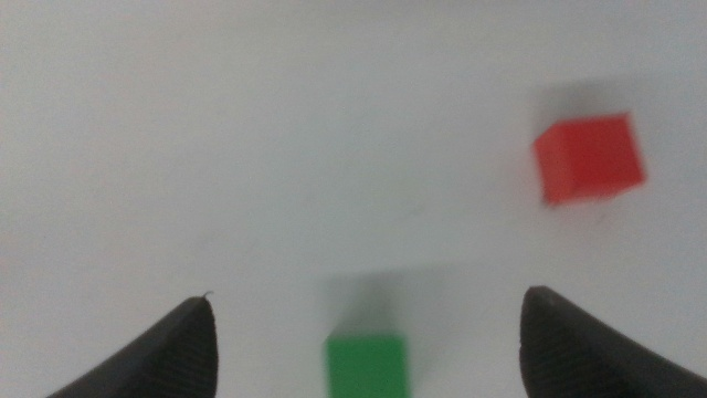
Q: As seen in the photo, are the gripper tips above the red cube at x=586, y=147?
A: no
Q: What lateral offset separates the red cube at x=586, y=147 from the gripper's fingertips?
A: 145mm to the right
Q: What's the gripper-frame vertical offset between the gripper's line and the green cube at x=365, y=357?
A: 125mm down
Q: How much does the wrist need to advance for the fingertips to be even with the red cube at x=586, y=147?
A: about 211mm
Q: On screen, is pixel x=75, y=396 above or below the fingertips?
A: below
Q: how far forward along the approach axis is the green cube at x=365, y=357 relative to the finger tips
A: about 147mm
